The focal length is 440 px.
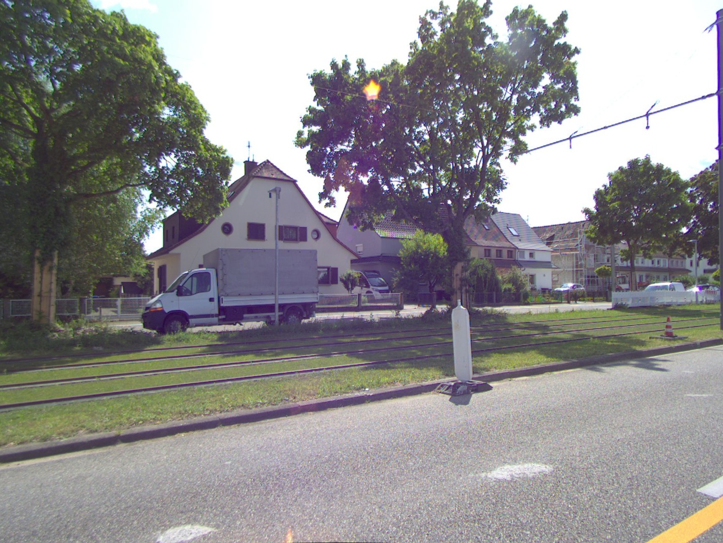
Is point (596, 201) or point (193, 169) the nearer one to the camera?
point (193, 169)

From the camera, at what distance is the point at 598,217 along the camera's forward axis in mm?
30669

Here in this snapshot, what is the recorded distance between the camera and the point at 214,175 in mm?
14680

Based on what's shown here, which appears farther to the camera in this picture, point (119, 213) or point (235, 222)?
point (235, 222)

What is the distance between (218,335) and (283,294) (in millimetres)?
3668

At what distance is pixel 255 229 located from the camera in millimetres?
29796

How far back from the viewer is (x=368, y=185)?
2072cm

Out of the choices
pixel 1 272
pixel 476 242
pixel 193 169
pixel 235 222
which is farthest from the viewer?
pixel 476 242

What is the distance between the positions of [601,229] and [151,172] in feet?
94.4

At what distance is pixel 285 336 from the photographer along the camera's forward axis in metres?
12.6

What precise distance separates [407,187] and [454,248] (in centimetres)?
430

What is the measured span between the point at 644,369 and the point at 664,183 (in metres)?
26.1

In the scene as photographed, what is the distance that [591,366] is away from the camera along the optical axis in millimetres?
8451

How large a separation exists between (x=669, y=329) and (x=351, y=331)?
9973mm

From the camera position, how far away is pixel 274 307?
1461cm

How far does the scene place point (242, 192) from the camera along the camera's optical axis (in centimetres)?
2942

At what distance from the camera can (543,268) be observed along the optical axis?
180 feet

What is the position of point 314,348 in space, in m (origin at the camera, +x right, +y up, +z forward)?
(-1.14, -1.75, 10.56)

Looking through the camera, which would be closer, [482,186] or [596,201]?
[482,186]

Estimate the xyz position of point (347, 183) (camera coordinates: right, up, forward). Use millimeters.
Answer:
(-715, 4089, 21658)

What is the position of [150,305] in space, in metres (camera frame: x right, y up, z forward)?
(-6.61, -1.02, 13.64)

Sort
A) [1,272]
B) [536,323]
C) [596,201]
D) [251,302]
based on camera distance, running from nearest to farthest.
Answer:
[251,302], [536,323], [1,272], [596,201]

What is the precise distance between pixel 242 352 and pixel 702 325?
51.1ft
